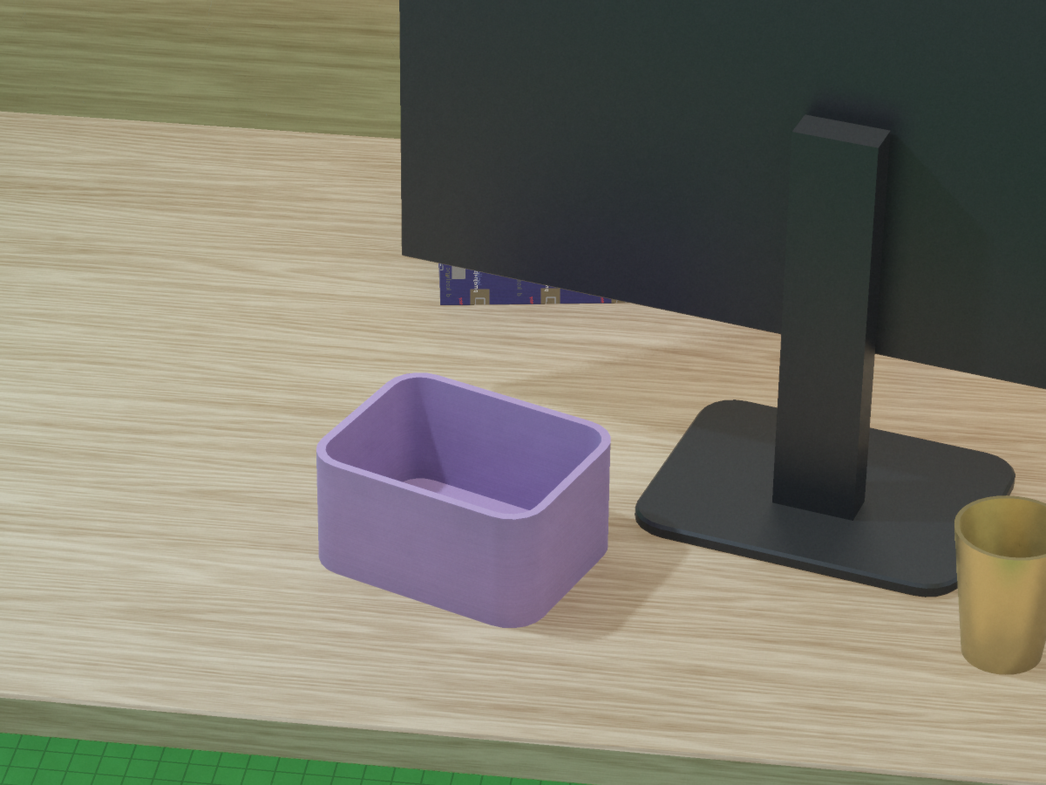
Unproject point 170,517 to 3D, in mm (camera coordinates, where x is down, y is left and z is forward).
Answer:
(81, 229, 2337)

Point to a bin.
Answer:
[474, 468]

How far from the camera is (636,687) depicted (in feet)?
7.16

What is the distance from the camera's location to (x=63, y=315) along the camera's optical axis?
255.9cm

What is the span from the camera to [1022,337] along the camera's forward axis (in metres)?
2.24

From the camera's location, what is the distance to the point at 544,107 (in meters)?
2.29

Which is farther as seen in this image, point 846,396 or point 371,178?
point 371,178

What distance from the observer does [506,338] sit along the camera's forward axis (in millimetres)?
2536

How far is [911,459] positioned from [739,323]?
16.5cm

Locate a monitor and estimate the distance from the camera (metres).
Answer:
[761,220], 2.271 metres

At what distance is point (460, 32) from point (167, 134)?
0.56 meters

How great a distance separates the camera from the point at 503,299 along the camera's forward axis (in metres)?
2.57

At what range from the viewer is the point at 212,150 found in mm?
2777

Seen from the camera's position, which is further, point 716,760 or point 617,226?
point 617,226

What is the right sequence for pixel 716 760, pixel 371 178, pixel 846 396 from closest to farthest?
pixel 716 760, pixel 846 396, pixel 371 178

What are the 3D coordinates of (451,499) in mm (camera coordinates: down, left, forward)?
(66, 44, 2210)

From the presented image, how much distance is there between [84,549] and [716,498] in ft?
1.34

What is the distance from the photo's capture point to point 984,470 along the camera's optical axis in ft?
7.79

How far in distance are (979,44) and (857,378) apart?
0.24 metres
